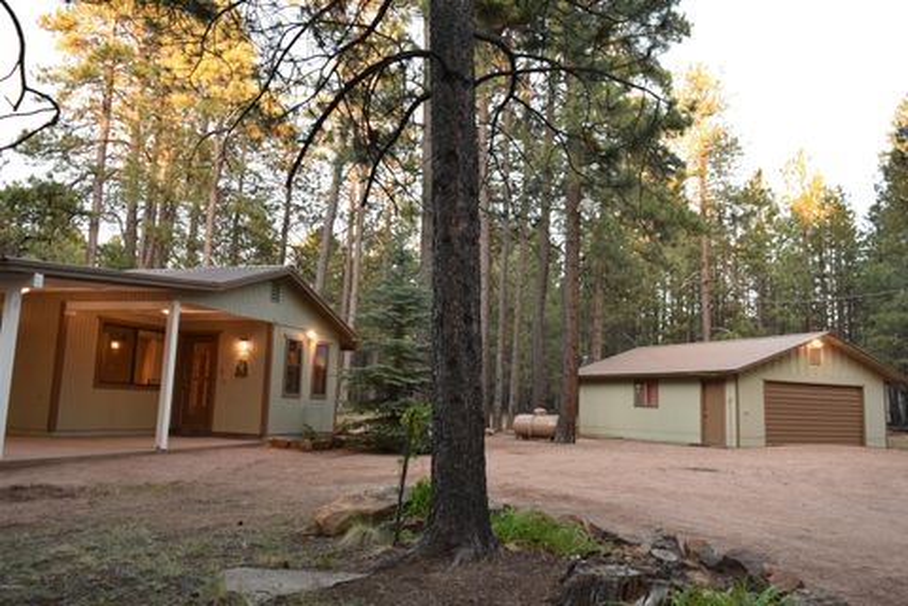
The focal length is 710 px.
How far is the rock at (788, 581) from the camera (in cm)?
435.5
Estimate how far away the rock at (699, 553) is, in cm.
482.8
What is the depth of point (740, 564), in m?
4.594
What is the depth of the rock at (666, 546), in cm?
465.6
